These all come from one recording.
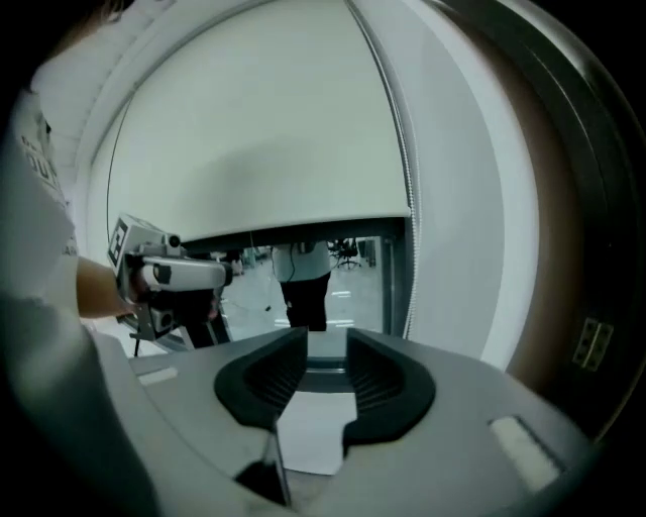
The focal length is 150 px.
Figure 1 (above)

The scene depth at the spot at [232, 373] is 4 cm.
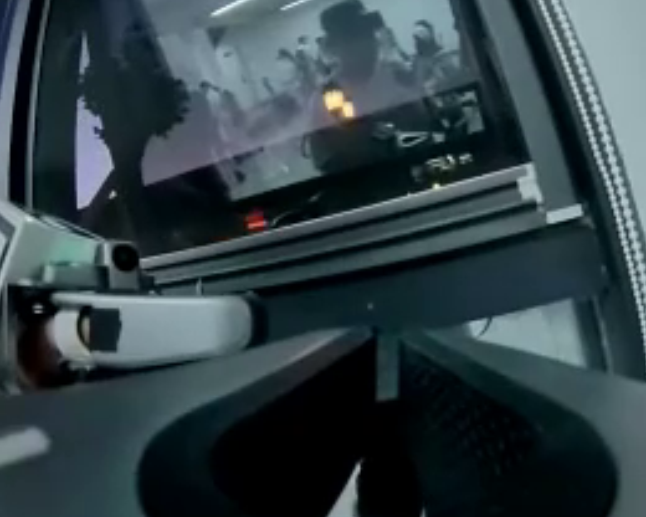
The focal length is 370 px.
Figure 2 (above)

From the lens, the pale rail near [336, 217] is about 39 cm away.
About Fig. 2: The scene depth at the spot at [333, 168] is 40 cm.
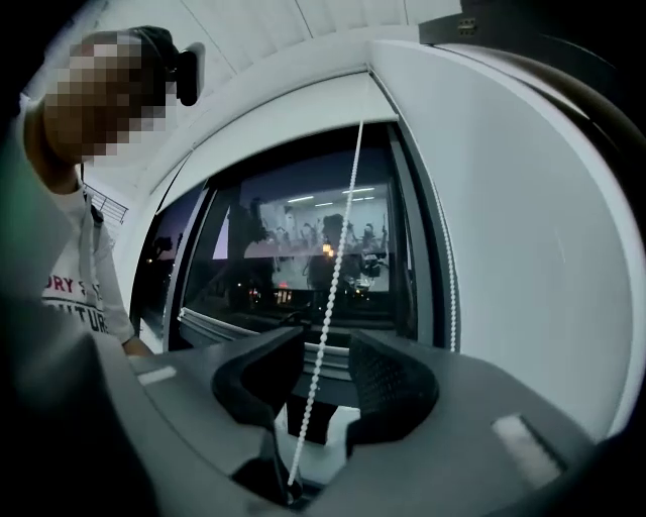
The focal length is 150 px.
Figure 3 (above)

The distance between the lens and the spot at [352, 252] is 35 cm.
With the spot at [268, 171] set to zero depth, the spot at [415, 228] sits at -23 cm.
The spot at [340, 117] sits 43 cm from the camera.
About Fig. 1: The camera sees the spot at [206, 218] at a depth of 36 cm.
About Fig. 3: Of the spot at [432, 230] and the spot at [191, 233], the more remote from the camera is the spot at [191, 233].
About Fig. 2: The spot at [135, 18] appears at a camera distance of 50 cm.
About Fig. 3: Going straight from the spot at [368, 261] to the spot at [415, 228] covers 13 cm.
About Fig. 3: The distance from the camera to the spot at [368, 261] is 34 cm.
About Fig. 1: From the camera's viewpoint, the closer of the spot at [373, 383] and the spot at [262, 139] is the spot at [373, 383].
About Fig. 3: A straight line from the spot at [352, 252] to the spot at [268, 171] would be 47 cm long.
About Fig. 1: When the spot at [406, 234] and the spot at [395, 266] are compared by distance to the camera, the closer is the spot at [406, 234].
